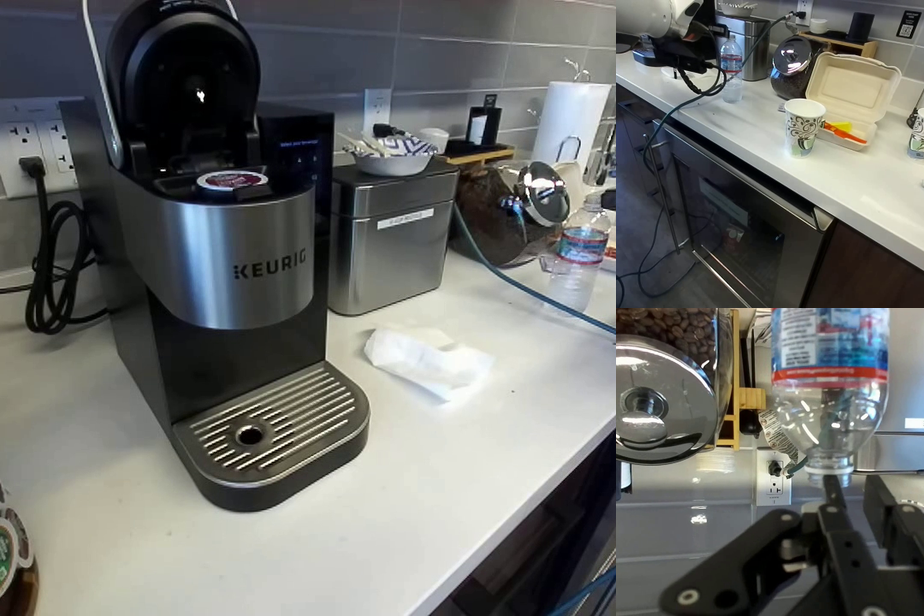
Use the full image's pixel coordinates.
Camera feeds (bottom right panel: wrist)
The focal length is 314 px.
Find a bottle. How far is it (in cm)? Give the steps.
Position in the image: (829, 393)
Edges: (773, 392), (888, 392)
Span in the image = 888 - 773 = 115 px
Real span ≈ 6.1 cm
Depth = focal length * real span / span in the image = 314 * 6.1 / 115 = 16.7 cm
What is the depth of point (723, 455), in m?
0.508
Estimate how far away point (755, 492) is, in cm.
61.2
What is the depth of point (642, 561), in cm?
58.4
